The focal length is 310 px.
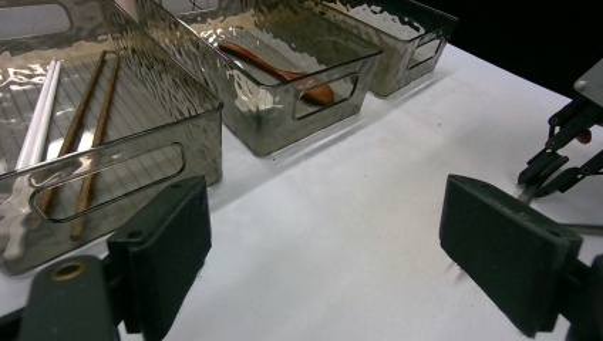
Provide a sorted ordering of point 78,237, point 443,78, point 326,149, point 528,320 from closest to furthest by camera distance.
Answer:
point 528,320
point 78,237
point 326,149
point 443,78

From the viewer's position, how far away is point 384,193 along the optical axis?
28.2 cm

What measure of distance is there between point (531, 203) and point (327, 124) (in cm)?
21.7

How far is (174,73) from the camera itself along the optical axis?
254 mm

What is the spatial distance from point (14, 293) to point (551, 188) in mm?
429

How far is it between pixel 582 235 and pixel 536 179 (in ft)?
0.201

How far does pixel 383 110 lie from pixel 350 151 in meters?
0.097

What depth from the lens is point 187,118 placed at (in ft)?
0.644

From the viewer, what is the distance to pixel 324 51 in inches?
14.66

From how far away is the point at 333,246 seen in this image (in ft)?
0.777

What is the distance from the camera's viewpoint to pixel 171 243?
69 millimetres

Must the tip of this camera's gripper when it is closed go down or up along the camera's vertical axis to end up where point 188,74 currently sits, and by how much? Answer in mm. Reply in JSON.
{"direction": "up", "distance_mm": 80}

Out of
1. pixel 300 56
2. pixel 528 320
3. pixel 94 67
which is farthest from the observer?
pixel 300 56

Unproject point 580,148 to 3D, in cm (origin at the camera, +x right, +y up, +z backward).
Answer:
(35.1, 2.8, -38.5)

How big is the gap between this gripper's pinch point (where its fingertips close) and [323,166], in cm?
18.2

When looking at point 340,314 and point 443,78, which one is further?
point 443,78

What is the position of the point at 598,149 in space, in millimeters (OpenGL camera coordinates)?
(374, 27, -387)

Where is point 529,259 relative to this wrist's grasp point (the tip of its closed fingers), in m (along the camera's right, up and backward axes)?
(0.041, -0.012, 0.046)

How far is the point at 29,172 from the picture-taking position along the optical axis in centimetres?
15.2

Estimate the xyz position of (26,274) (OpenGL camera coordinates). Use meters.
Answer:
(-0.169, -0.064, -0.188)

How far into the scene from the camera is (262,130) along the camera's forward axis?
266 millimetres

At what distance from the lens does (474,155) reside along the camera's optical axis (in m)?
0.344

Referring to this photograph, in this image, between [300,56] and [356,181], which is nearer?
[356,181]

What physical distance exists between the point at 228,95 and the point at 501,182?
28.8 centimetres

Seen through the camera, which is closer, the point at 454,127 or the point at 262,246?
the point at 262,246

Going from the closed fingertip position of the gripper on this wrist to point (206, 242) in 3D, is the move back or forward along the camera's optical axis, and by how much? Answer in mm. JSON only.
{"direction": "back", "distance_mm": 23}

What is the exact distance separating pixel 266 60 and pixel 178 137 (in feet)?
0.833
